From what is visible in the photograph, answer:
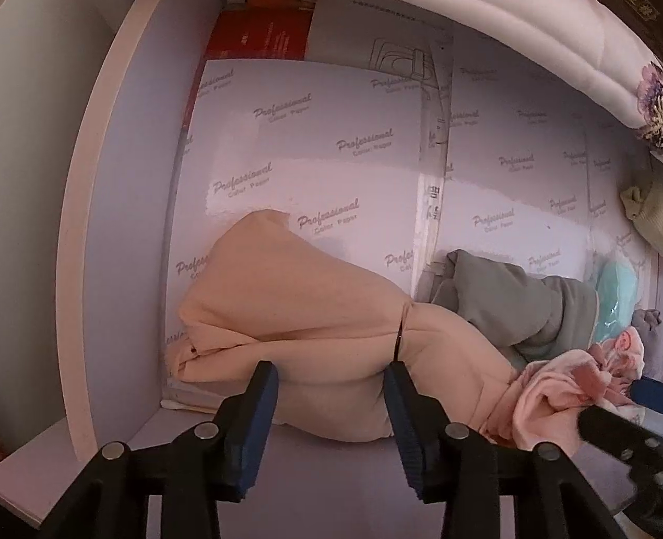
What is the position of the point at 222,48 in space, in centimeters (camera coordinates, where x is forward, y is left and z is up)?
(20.2, 8.8, 18.0)

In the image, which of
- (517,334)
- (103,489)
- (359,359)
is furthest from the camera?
(517,334)

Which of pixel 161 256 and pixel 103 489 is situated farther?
pixel 161 256

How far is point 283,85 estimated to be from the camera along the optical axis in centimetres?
20.8

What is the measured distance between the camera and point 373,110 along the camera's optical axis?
0.215 m

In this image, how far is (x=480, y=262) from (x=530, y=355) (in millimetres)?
89

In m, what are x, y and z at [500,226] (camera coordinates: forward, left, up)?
(0.231, -0.137, 0.035)

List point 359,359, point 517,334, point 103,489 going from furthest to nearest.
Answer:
point 517,334 > point 359,359 > point 103,489

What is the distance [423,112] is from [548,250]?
16.4 centimetres

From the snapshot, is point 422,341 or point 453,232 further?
point 453,232

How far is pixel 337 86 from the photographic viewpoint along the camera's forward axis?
8.34 inches

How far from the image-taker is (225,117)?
203mm

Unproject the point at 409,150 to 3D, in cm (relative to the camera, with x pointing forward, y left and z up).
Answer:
(21.9, -5.7, 8.8)

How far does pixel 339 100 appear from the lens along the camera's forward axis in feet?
0.697

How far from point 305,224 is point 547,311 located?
0.189 m

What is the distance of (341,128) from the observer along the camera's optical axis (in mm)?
213

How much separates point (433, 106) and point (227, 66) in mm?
166

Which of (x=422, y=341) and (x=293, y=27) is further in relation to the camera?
(x=293, y=27)

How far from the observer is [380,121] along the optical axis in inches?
8.51

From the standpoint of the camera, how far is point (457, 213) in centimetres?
22.5

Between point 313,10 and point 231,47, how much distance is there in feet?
0.261

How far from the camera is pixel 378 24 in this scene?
0.701ft
